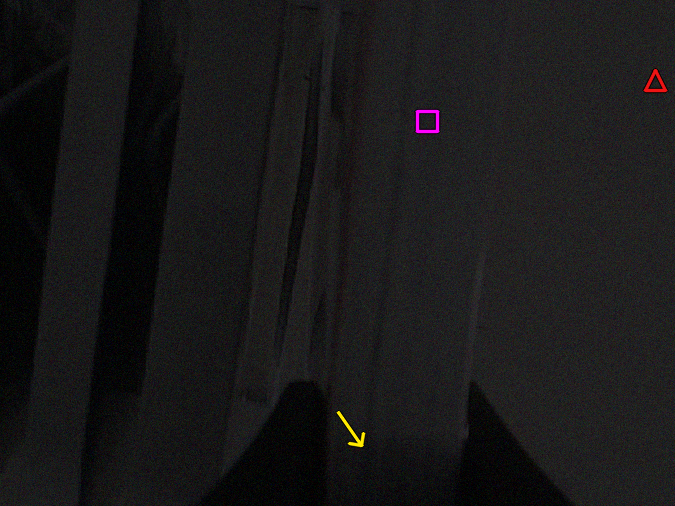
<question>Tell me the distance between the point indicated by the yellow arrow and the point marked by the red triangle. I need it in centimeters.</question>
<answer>approx. 34.3 cm</answer>
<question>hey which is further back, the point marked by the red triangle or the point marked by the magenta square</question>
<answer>the point marked by the red triangle</answer>
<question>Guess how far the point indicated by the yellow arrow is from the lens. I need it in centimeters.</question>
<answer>approx. 8.6 cm</answer>
